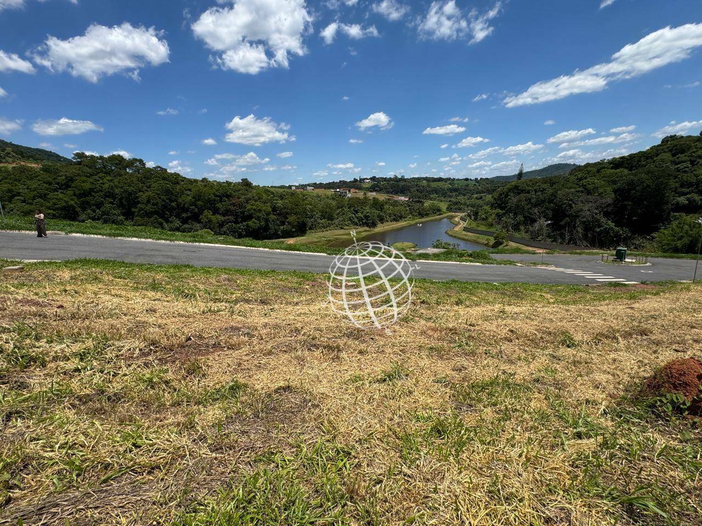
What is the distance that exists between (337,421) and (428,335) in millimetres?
3667

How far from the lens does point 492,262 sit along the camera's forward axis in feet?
90.3

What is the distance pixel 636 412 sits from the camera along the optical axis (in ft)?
12.6

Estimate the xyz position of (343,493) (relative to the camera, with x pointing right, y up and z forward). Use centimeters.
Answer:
(-7, -200, 261)

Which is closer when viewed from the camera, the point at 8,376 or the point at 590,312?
the point at 8,376

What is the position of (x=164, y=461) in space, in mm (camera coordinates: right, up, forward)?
(-1756, -1870, 2852)

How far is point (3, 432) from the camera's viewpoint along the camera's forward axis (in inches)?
119

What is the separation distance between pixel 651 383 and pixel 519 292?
10.2 meters

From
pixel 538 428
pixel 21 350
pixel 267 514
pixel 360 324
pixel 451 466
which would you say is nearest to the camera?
pixel 267 514

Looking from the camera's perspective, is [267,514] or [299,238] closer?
[267,514]

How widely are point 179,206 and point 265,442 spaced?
7092cm

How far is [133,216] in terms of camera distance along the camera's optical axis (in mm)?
56344

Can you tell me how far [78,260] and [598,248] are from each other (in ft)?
207

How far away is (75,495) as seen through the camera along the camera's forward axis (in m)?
2.48

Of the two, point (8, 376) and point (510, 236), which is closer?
point (8, 376)

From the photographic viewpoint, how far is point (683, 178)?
2101 inches

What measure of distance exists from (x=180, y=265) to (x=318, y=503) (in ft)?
44.8

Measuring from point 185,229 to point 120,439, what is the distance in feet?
216

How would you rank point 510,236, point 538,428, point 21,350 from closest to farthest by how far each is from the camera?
point 538,428 < point 21,350 < point 510,236

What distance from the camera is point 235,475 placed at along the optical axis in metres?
2.74

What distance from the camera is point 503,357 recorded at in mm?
5680

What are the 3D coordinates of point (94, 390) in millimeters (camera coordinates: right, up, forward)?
(-3230, -1606, 3809)

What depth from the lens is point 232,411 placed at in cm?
360
